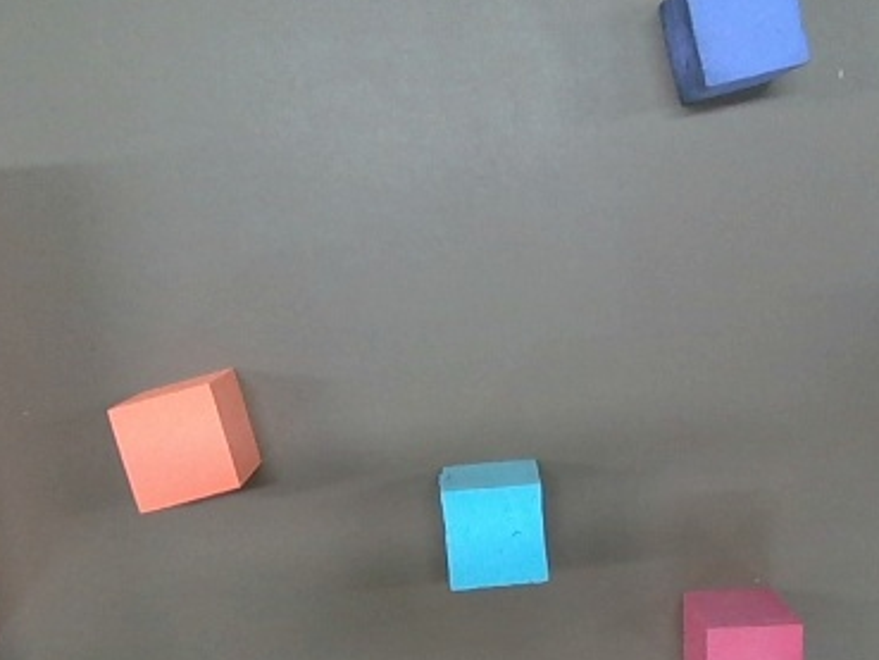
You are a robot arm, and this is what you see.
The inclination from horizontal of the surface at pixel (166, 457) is 2°.
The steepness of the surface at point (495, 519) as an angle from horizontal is 1°.
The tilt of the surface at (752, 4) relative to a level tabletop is 2°.
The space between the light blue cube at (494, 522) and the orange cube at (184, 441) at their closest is 10.6 centimetres.
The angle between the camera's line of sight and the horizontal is 84°.
